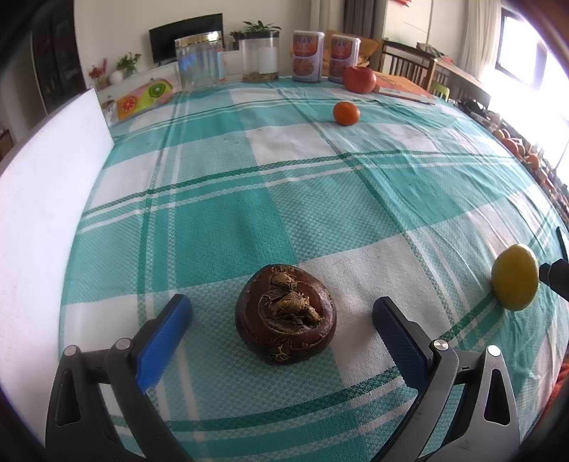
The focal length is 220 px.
Q1. dist the fruit-print box @ (143, 97) to the small orange tangerine @ (346, 113) (m)?
A1. approx. 0.349 metres

Q2. dist the dark brown mangosteen @ (285, 314) to the spot at pixel (281, 344) (m)?
A2. approx. 0.013 metres

Q3. dist the red apple @ (359, 79) to the orange book @ (403, 89) (m)?
A3. approx. 0.152 metres

Q4. dist the spot at pixel (259, 200) to the spot at pixel (375, 187) (m)?
A4. approx. 0.095 metres

